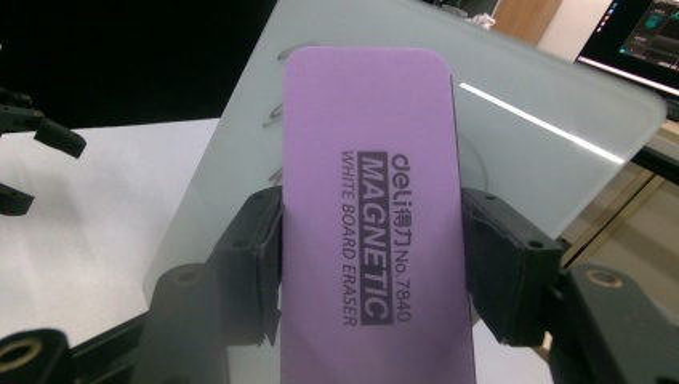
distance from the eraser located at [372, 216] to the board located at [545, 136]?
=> 8.4 cm
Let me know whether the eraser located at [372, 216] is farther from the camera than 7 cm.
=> yes
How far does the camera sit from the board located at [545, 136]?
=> 13.0 cm
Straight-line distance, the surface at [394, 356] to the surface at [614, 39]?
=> 188.9 cm
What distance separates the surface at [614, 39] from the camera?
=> 143.5 cm
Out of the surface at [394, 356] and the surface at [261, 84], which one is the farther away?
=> the surface at [261, 84]
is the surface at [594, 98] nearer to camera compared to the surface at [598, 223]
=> yes
